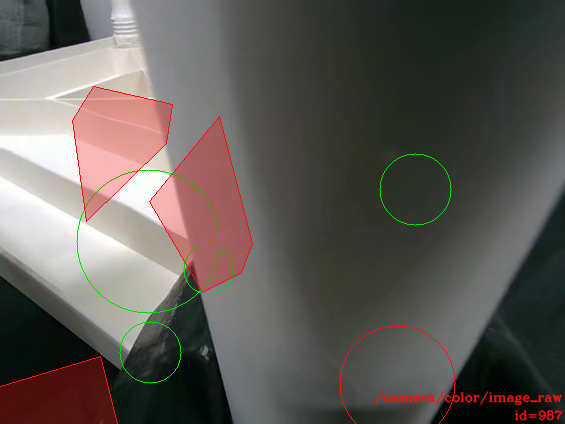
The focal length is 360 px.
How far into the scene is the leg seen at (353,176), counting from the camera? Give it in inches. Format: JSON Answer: {"value_in": 1.9}
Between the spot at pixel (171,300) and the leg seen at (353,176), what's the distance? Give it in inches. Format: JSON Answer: {"value_in": 1.6}
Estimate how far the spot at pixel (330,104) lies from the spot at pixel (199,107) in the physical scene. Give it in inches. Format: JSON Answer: {"value_in": 0.8}
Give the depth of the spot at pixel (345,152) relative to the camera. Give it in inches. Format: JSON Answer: {"value_in": 1.8}
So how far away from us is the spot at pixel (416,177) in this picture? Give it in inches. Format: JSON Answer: {"value_in": 1.9}
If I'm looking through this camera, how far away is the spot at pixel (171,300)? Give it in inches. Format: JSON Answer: {"value_in": 2.6}
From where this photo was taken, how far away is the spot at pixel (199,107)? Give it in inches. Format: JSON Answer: {"value_in": 2.1}
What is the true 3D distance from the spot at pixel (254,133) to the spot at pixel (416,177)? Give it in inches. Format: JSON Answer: {"value_in": 0.9}
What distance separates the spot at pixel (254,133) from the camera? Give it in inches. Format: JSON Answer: {"value_in": 1.9}
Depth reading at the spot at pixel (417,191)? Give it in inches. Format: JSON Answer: {"value_in": 1.9}
